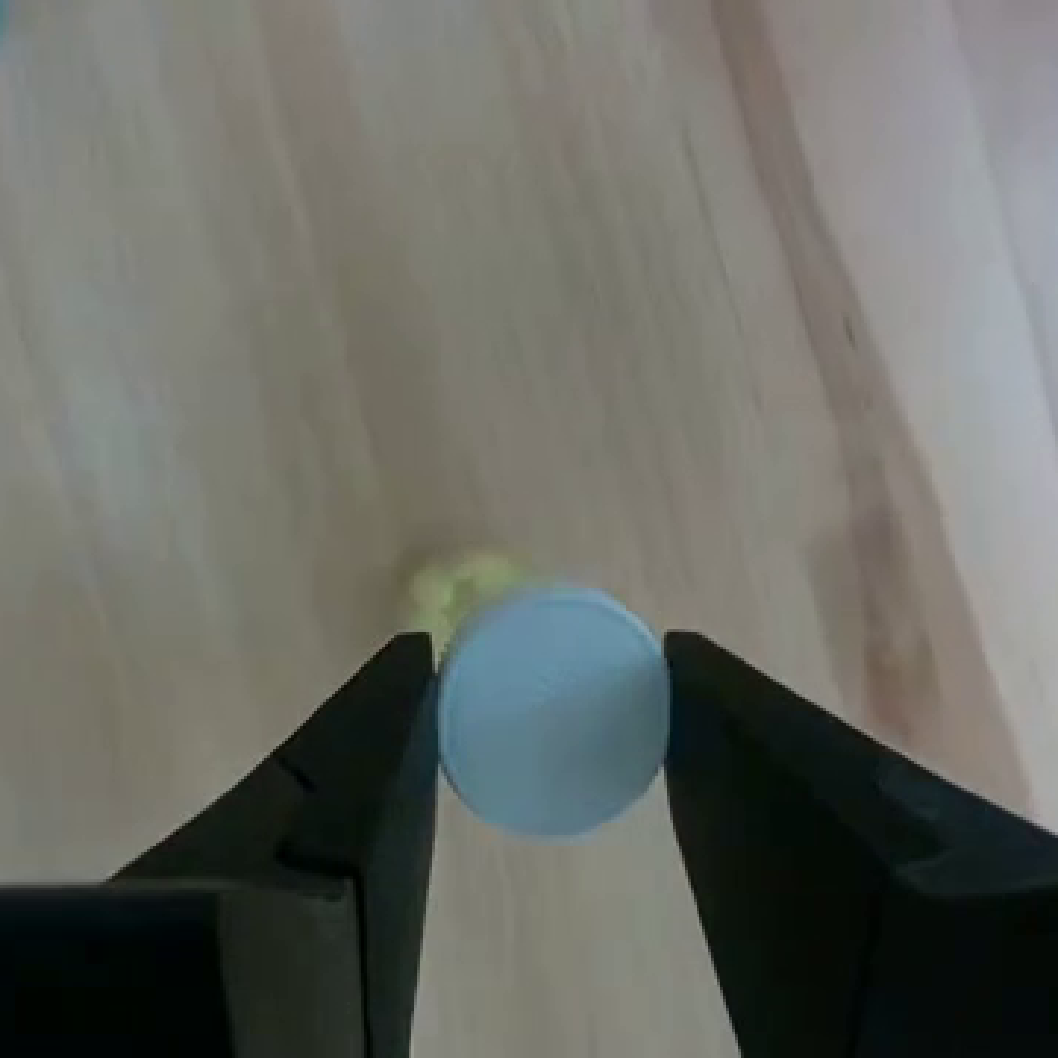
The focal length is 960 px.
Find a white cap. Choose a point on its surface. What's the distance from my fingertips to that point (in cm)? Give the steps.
Where the fingertips would meet: at (571, 685), depth ≈ 10.9 cm
White cap: at (553, 674), depth ≈ 9.8 cm
Ahead = object depth - fingertip depth = 9.8 - 10.9 = -1.1 cm
Right of the fingertips ≈ -0.3 cm
Down from the fingertips ≈ -0.3 cm
Distance = sqrt(ahead^2 + right^2 + down^2) = sqrt((-1.1)^2 + (-0.3)^2 + (-0.3)^2) = 1.2 cm
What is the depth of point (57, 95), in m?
0.146
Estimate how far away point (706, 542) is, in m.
0.165
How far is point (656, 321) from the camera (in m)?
0.162
